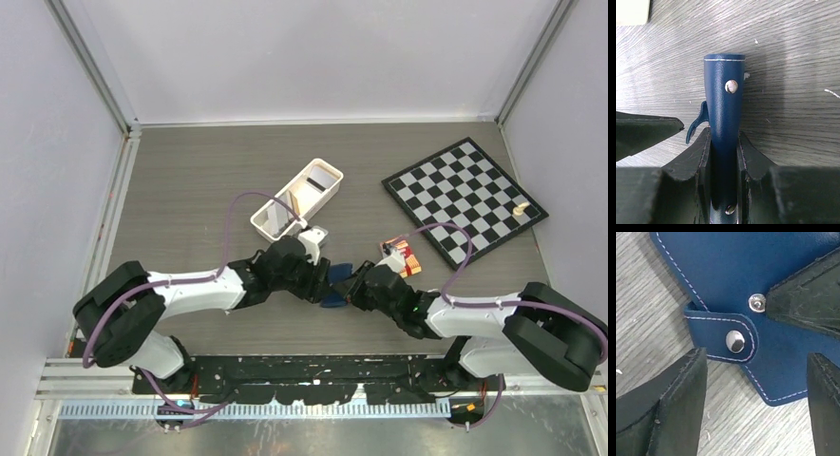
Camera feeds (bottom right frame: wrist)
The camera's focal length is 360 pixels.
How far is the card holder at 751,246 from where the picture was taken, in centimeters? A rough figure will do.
15
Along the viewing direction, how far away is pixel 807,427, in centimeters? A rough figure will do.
21
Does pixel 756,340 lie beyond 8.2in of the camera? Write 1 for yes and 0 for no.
0
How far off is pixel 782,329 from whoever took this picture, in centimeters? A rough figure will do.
16
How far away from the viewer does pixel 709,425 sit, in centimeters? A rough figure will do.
19
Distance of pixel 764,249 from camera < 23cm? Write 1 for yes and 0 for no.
1
